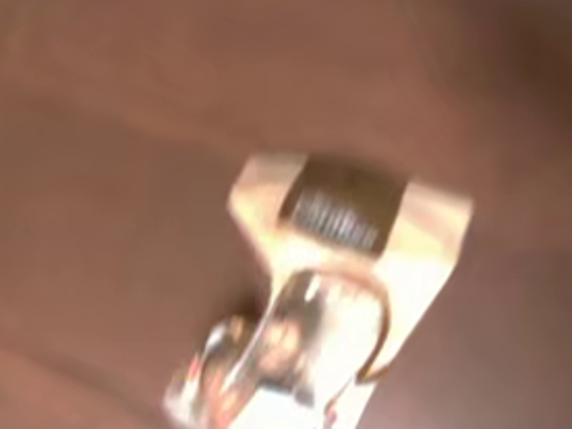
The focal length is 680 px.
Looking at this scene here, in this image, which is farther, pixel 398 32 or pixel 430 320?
pixel 398 32

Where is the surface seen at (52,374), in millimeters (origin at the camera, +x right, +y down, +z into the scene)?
(-173, 118, 495)

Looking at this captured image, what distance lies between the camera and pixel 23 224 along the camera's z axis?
523 millimetres

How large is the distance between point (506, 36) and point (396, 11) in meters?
0.077

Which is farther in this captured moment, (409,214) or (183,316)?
(183,316)

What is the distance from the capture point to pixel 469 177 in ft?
1.460

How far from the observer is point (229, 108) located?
496mm

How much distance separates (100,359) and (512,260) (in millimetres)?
294

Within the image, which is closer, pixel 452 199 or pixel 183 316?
pixel 452 199

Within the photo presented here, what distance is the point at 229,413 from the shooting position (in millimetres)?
413

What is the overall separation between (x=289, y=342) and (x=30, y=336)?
215 millimetres

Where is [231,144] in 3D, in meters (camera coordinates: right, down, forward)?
(-0.041, -0.052, 0.491)

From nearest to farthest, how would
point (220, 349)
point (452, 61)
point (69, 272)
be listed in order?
1. point (220, 349)
2. point (452, 61)
3. point (69, 272)

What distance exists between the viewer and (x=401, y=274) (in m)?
0.426

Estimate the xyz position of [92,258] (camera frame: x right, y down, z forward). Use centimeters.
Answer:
(-14.6, 3.3, 50.3)

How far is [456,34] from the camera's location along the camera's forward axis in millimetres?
463

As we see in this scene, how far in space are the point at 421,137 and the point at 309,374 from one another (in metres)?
0.173

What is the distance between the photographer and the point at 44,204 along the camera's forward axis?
521 millimetres

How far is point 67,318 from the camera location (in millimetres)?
500

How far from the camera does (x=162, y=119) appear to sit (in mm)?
508

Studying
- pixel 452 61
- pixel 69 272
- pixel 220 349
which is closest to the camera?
pixel 220 349

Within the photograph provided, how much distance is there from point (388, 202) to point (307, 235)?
0.210 ft

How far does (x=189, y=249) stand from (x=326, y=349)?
0.127 metres
